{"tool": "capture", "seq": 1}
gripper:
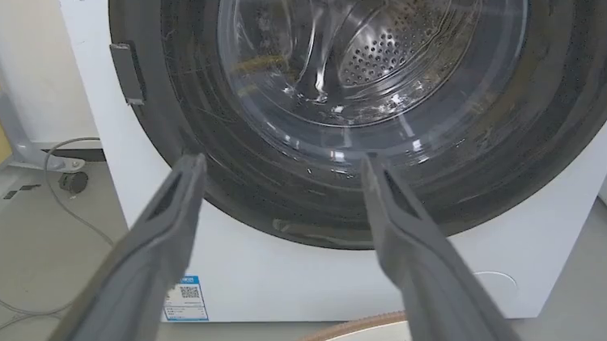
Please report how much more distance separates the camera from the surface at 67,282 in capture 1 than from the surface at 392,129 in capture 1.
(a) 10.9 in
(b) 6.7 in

a

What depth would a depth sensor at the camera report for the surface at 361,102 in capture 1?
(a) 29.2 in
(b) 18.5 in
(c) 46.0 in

b

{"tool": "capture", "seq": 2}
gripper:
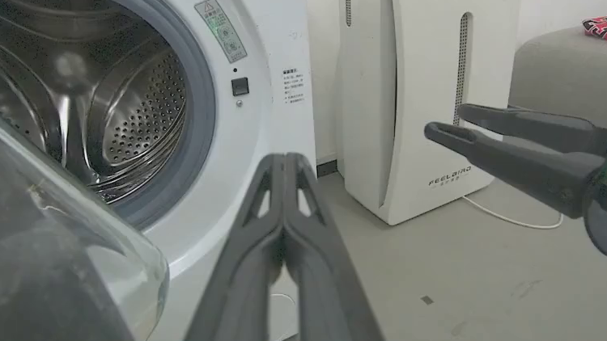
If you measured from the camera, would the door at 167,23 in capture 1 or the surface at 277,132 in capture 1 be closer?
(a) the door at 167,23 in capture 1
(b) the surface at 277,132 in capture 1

a

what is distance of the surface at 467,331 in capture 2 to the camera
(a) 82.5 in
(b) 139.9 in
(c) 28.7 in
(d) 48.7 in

c

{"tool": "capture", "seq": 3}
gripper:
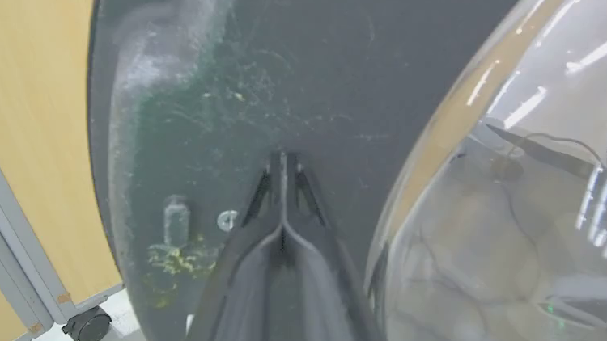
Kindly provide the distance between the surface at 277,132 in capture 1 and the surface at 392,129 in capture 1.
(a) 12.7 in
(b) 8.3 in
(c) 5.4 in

c

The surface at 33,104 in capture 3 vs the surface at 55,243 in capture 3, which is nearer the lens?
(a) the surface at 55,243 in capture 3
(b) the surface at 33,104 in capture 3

b

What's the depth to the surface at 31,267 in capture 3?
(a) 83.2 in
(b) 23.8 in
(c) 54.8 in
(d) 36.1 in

b

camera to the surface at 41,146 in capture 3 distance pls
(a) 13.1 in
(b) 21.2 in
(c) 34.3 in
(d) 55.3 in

b

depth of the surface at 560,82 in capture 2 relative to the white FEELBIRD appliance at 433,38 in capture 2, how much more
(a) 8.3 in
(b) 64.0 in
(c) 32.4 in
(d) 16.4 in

d

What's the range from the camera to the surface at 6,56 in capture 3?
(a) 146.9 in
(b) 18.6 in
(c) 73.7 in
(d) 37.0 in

b

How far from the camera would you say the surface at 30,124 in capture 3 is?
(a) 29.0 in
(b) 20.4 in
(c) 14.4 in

b

